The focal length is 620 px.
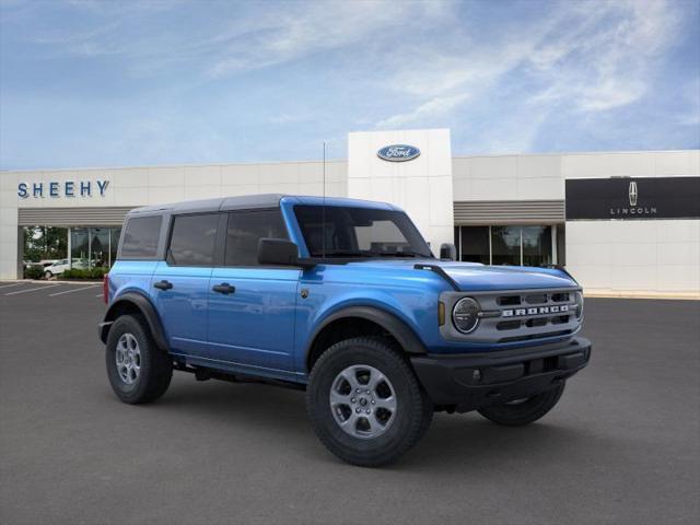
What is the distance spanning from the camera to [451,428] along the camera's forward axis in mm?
5375

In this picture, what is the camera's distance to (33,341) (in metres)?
10.9

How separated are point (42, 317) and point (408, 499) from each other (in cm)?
1406

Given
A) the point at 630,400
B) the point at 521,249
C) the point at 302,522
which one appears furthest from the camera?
the point at 521,249

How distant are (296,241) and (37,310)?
15.2m

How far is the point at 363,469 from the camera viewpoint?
425 centimetres

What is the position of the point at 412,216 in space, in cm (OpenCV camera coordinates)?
(279, -206, 2769)

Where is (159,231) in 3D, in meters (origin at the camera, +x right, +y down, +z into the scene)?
(-1.94, -0.32, 6.34)

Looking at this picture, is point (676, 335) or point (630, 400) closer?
point (630, 400)

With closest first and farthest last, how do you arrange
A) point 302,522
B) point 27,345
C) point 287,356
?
point 302,522 < point 287,356 < point 27,345

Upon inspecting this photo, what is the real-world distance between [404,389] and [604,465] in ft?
5.16

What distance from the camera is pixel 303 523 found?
334 centimetres

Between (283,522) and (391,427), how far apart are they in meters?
1.06

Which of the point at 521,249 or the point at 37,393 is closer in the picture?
the point at 37,393

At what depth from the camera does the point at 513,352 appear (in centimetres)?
425

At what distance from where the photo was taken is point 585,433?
5.22 m

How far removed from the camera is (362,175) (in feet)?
92.6

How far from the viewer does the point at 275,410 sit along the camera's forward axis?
600cm

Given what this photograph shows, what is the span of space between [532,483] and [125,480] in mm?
2598

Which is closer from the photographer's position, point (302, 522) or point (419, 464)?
point (302, 522)

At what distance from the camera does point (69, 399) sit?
251 inches

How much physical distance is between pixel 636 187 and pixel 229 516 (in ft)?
93.8

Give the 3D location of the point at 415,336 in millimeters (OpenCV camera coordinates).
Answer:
(430, 487, 4117)
